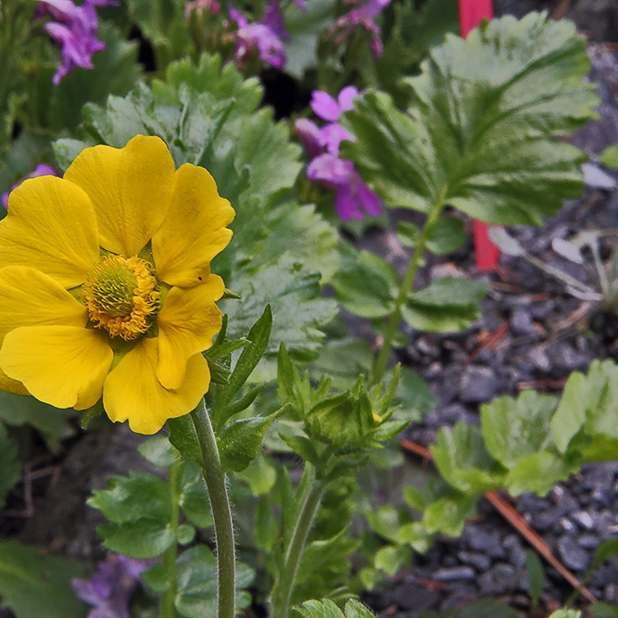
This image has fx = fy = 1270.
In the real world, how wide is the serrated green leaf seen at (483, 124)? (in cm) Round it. 4 centimetres
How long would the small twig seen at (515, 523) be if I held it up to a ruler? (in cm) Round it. 5 centimetres
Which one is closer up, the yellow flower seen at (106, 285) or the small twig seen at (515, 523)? the yellow flower
